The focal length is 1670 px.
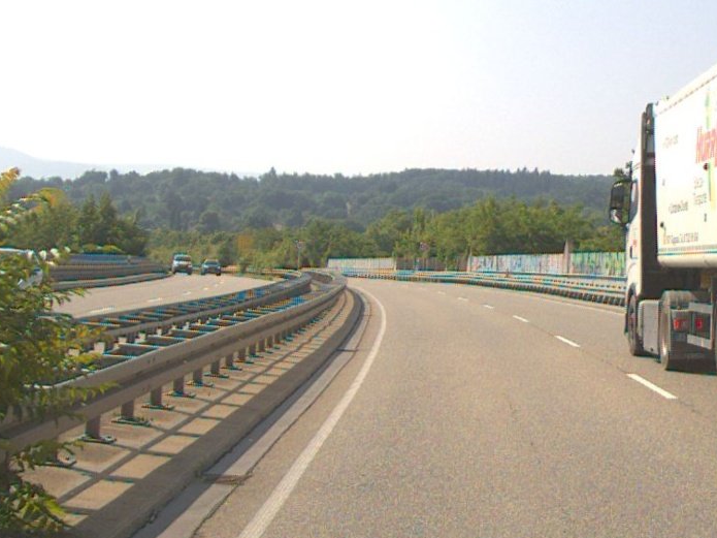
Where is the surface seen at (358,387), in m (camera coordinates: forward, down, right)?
(19.51, 1.32, 0.01)

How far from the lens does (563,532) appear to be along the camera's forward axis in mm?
9383

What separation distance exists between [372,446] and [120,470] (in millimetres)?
2932

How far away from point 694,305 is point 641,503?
39.4ft

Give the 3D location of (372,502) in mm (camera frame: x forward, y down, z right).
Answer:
(10567, 1401, 95)

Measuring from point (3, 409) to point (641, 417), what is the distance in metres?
9.31

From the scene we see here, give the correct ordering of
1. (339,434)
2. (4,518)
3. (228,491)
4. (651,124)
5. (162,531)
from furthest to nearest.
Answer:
1. (651,124)
2. (339,434)
3. (228,491)
4. (162,531)
5. (4,518)

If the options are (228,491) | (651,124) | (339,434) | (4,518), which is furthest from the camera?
(651,124)

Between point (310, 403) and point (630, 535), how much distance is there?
871 cm

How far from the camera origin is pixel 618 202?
2745 centimetres

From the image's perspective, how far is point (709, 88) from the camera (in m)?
20.3

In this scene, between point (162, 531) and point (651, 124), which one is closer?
point (162, 531)

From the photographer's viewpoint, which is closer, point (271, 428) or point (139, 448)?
point (139, 448)

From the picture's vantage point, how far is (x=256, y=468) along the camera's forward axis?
40.4 ft

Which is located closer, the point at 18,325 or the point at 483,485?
the point at 18,325

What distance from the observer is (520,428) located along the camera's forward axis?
1509 centimetres

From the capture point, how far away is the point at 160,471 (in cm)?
1125

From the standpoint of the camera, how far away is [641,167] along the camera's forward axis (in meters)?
27.3

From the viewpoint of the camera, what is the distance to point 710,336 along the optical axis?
22002mm

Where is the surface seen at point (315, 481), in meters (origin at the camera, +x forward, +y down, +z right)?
(11.53, 1.39, -0.29)

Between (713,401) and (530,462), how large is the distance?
5.96 metres

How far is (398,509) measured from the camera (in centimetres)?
1021

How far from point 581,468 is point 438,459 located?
3.87 feet
